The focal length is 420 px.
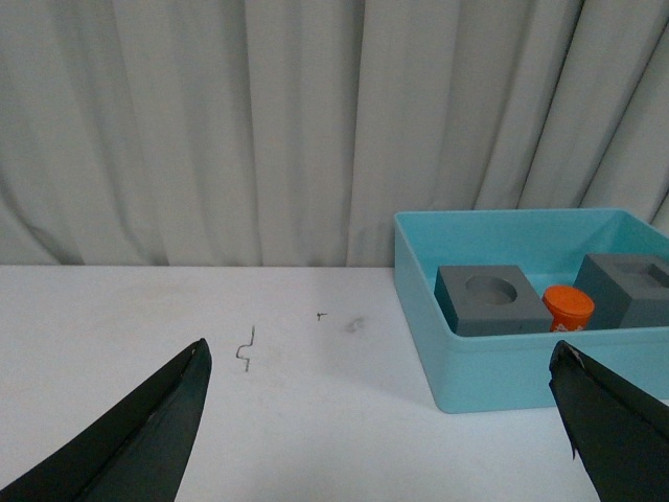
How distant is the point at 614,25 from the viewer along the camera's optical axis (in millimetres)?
429

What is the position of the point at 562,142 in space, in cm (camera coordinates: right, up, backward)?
(27.9, 13.9, -50.5)

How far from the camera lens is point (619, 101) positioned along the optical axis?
48.2 centimetres

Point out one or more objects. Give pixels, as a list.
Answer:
- blue box [502, 361]

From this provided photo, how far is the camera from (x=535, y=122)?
19.51 inches

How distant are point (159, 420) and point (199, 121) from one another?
46.0 centimetres

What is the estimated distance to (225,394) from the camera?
409 mm

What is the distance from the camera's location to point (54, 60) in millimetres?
427

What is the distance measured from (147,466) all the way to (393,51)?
441mm

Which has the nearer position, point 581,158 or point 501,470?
point 501,470

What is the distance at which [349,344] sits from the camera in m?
0.473

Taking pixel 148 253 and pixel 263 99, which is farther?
pixel 148 253

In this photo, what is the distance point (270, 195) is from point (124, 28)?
23.0 centimetres

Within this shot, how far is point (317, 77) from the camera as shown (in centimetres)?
45.1

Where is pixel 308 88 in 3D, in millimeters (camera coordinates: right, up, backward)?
(-28, 185, -457)

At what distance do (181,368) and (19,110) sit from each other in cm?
53.4

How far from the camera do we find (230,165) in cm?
51.5

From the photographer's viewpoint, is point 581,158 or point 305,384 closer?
point 305,384
